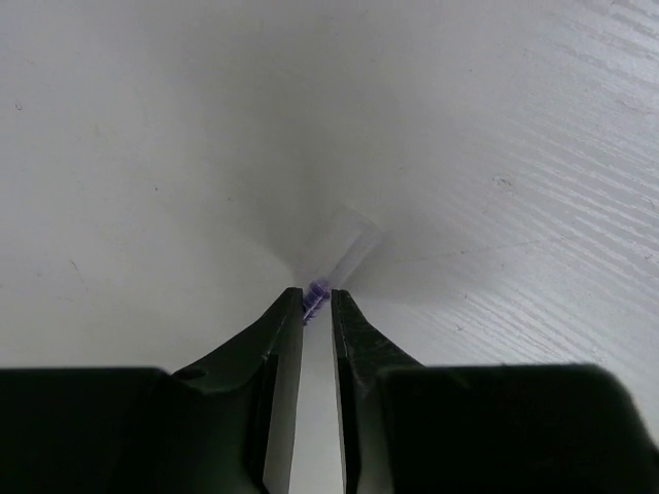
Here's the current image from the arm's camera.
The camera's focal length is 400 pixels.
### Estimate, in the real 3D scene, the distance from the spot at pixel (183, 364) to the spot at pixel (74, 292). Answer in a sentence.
Going straight from the spot at pixel (183, 364) to the spot at pixel (74, 292) covers 2.7 inches.

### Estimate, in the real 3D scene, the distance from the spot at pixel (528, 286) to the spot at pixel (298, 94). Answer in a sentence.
Going straight from the spot at pixel (528, 286) to the spot at pixel (298, 94) covers 3.8 inches.

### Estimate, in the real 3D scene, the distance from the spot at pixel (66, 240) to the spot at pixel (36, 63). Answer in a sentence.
Going straight from the spot at pixel (66, 240) to the spot at pixel (36, 63) covers 3.1 inches.

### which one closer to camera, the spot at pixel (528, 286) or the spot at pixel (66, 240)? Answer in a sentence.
Between the spot at pixel (528, 286) and the spot at pixel (66, 240), the one closer to the camera is the spot at pixel (528, 286).

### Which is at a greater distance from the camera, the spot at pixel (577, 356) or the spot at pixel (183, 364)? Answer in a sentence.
Looking at the spot at pixel (577, 356) and the spot at pixel (183, 364), the one further back is the spot at pixel (183, 364).

